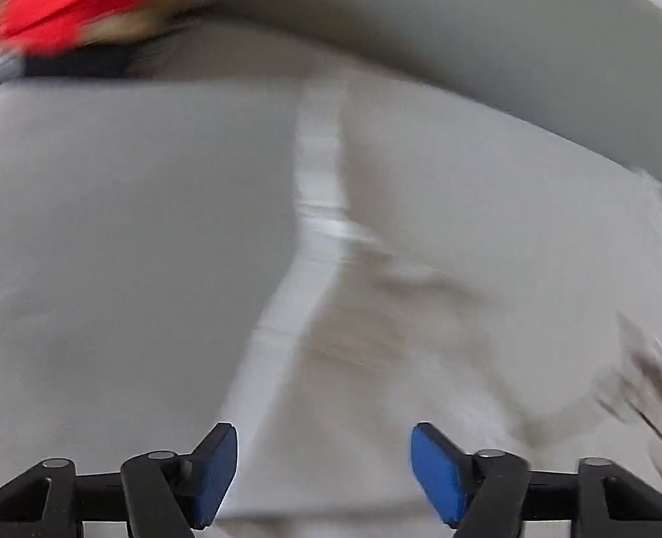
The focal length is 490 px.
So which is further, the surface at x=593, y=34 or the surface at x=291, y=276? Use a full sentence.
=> Of the surface at x=593, y=34 and the surface at x=291, y=276, the one farther from the camera is the surface at x=593, y=34.
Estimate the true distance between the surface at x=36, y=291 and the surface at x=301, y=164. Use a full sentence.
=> The Euclidean distance from the surface at x=36, y=291 to the surface at x=301, y=164 measures 22 cm.
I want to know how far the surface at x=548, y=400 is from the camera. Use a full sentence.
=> The depth at the surface at x=548, y=400 is 26 cm.
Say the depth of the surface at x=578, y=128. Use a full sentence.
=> The depth at the surface at x=578, y=128 is 58 cm.
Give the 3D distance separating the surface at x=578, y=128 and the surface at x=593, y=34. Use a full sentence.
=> The vector from the surface at x=578, y=128 to the surface at x=593, y=34 has a length of 14 cm.
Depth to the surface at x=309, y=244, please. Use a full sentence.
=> The surface at x=309, y=244 lies at roughly 30 cm from the camera.
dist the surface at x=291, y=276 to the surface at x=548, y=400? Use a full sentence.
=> The surface at x=548, y=400 lies at a distance from the surface at x=291, y=276 of about 17 cm.
